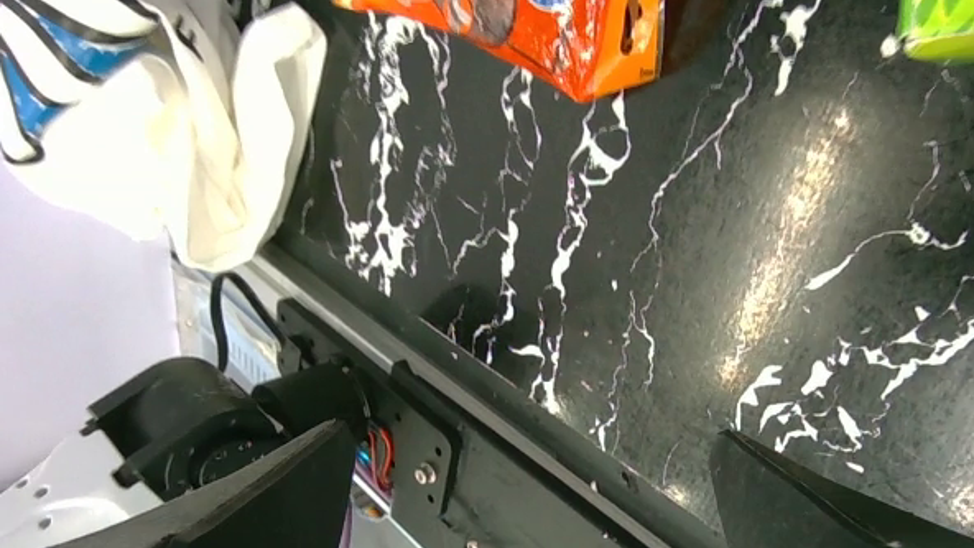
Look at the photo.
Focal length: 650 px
Prompt: Does the lime-green pack at (x=966, y=7) fail to be farther from the lens than the orange packet at (x=571, y=18)?
Response: yes

Prompt: If a grayscale depth render shows close things white and distant things black, which would be blacker, the orange packet at (x=571, y=18) or the lime-green pack at (x=966, y=7)?
Response: the orange packet

Prompt: If you trim the photo inward from its right edge, which gets cut off first, the lime-green pack at (x=966, y=7) or the orange packet at (x=571, y=18)?
Response: the lime-green pack

Prompt: If the lime-green pack at (x=966, y=7) were nudged slightly to the left in the image, would the gap between it and the orange packet at (x=571, y=18) in the photo shrink?
Response: yes

